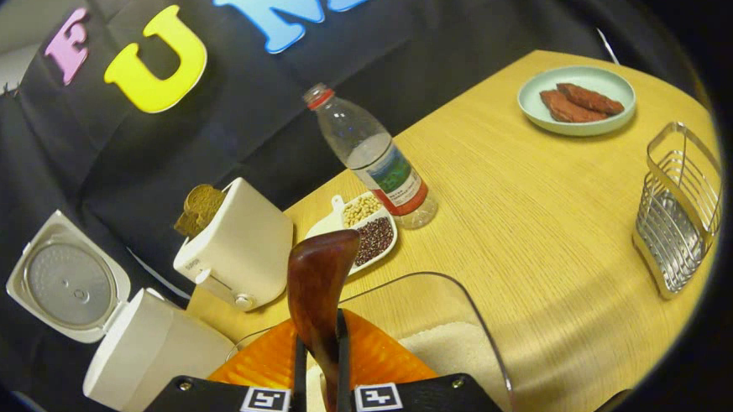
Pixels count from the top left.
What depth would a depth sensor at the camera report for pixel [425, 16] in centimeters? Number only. 51.5
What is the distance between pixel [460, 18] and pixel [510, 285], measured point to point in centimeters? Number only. 70.8
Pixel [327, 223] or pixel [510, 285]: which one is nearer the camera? pixel [510, 285]
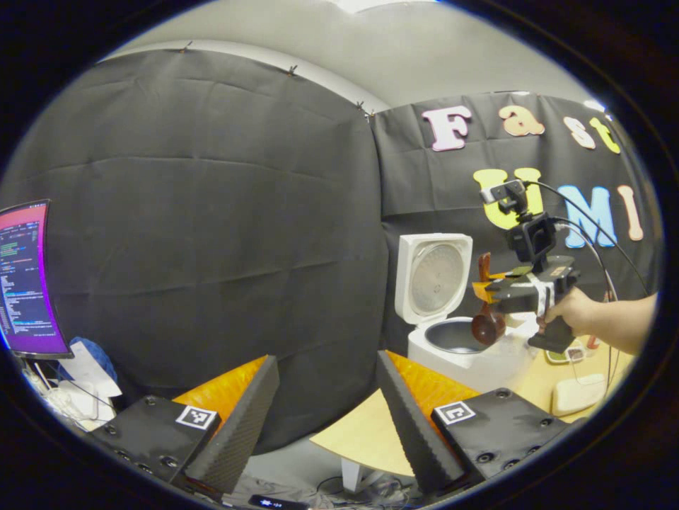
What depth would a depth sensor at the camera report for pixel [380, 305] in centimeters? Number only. 116.1
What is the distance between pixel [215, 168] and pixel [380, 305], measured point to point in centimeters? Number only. 103.7
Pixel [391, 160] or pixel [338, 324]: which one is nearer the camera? pixel [338, 324]
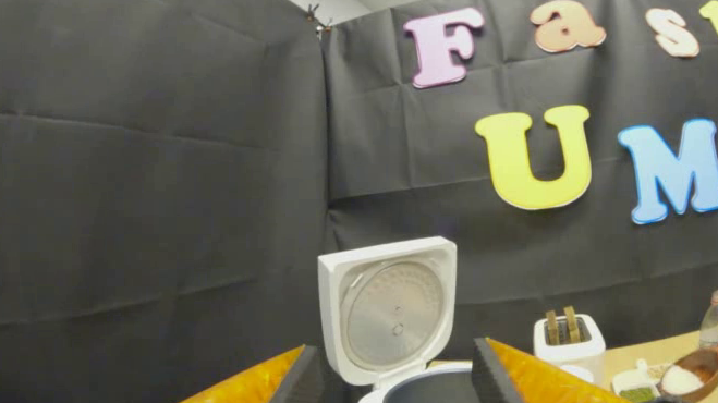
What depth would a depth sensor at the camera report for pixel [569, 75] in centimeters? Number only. 87.1
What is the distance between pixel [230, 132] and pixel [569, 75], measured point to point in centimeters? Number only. 103.7
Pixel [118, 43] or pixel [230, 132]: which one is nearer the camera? pixel [118, 43]
